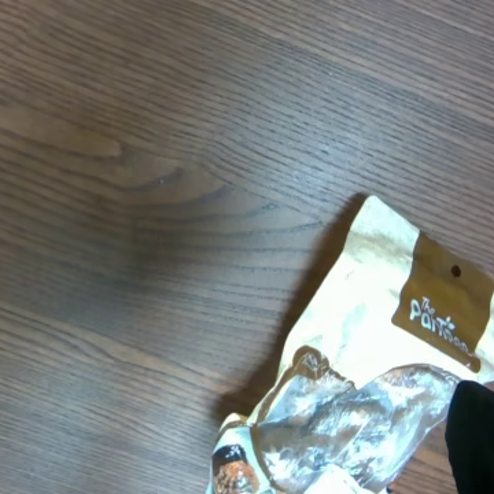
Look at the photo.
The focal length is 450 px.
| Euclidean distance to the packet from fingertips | 211 mm |
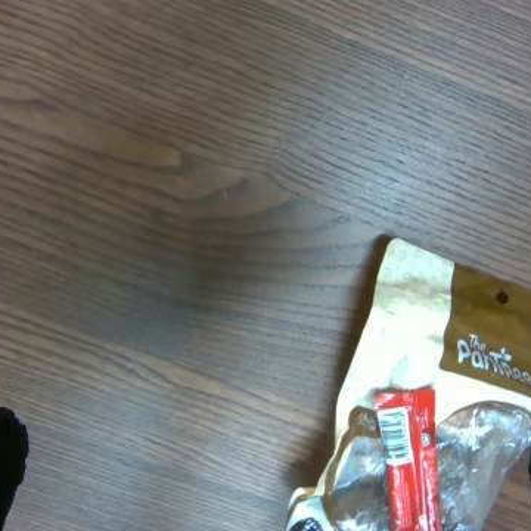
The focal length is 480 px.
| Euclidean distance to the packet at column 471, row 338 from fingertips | 203 mm |
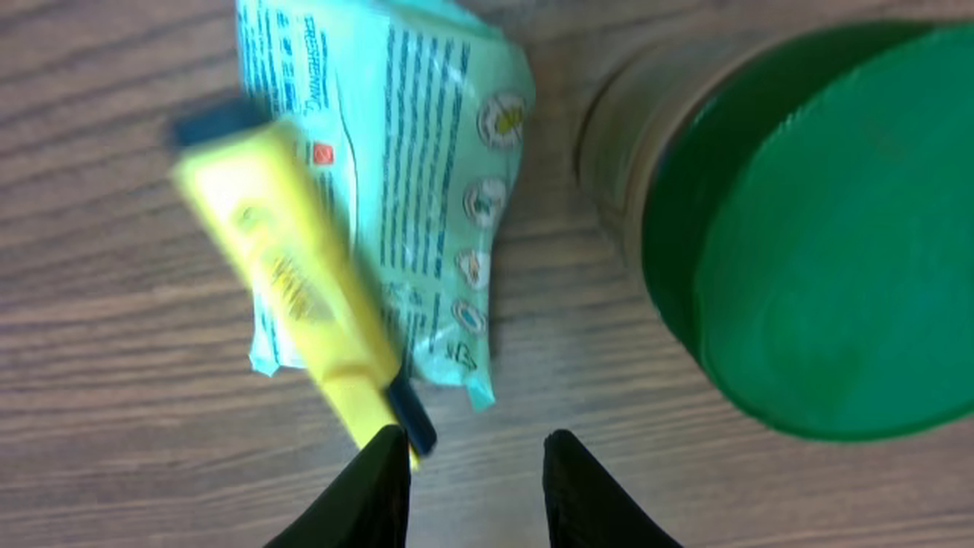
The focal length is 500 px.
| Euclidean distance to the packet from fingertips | 79 mm |
